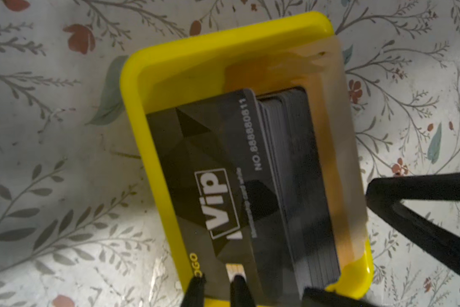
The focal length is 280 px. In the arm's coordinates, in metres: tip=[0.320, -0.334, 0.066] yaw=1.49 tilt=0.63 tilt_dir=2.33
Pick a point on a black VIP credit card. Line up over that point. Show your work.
Black VIP credit card: pixel (236, 145)
Going straight down, the gripper lands at: (168, 241)
Gap right in the image ≈ 0.017 m
Gap up in the image ≈ 0.046 m
Image right, in the arm's axes = (cos(yaw), sin(yaw)) = (cos(1.49), sin(1.49)) = (0.081, 0.997)
Image up, in the arm's axes = (-sin(yaw), cos(yaw)) = (-0.997, 0.081)
Move = gap right × image right + gap up × image up = 0.017 × (0.081, 0.997) + 0.046 × (-0.997, 0.081) = (-0.044, 0.021) m
Goal = tip + move = (0.320, -0.334) + (-0.044, 0.021) = (0.276, -0.313) m
Distance to move = √((-0.044)² + 0.021²) = 0.049 m
Lined up before the move (within 0.02 m)? 0.049 ≥ 0.02, so no
